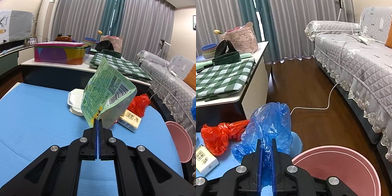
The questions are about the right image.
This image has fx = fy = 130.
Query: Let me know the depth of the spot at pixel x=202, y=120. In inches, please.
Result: 12.5 in
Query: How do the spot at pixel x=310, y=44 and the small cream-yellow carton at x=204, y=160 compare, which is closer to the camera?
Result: The small cream-yellow carton at x=204, y=160
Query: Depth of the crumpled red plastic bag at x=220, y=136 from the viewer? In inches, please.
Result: 10.2 in
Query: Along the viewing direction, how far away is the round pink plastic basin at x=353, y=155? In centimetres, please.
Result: 30.4 cm
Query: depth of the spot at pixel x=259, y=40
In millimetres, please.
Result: 1922 mm
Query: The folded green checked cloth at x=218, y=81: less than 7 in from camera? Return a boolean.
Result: False
